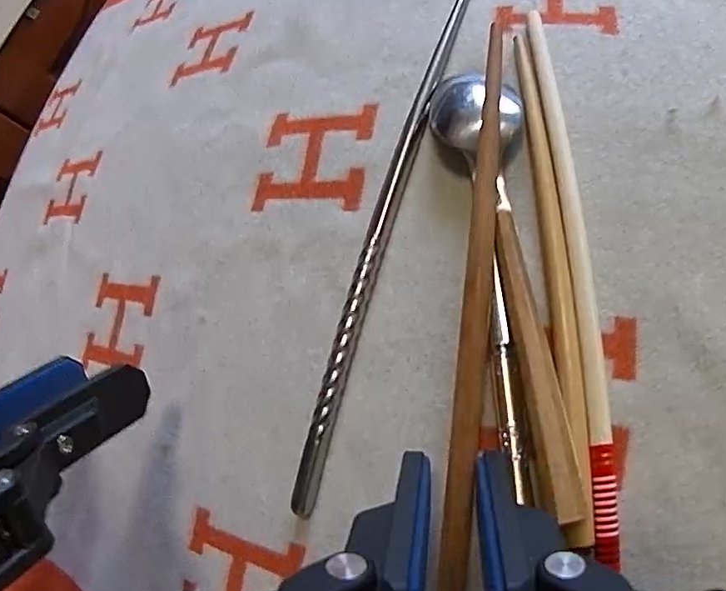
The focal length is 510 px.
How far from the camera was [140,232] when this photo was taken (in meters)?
0.21

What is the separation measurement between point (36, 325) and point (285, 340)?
174 millimetres

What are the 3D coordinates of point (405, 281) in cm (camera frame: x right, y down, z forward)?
(1.3, -0.4, 15.0)

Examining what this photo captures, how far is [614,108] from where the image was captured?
13.8 cm

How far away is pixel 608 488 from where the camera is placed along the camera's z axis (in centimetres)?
10.4

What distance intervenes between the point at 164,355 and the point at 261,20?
0.17 m

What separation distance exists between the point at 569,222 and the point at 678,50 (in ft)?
0.27

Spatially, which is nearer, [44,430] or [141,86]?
[44,430]

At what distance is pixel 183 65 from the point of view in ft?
0.81

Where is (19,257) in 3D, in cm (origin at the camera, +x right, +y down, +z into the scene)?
(-22.2, -2.8, 27.2)

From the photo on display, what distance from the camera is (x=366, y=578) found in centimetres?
7.4

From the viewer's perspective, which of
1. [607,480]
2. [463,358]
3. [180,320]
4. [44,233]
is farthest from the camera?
[44,233]

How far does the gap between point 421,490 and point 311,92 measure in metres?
0.16

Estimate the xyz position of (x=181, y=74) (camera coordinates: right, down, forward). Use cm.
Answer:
(-10.1, -11.8, 24.5)

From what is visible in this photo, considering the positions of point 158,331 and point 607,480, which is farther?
point 158,331

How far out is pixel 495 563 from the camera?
0.249ft

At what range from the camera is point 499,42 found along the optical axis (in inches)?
6.36

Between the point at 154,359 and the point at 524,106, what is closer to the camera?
the point at 524,106

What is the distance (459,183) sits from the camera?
153mm

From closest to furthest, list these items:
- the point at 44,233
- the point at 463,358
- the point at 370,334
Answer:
1. the point at 463,358
2. the point at 370,334
3. the point at 44,233

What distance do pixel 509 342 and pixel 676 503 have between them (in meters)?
0.06

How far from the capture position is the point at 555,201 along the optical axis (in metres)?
0.13

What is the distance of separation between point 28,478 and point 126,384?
0.176ft
